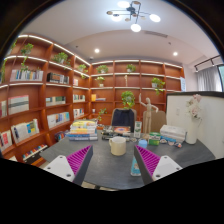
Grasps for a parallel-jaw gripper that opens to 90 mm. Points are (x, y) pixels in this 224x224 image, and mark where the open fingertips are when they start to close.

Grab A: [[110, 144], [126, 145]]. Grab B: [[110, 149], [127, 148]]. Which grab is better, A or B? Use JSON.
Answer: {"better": "A", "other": "slips"}

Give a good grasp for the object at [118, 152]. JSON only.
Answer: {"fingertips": [[110, 144], [126, 144]]}

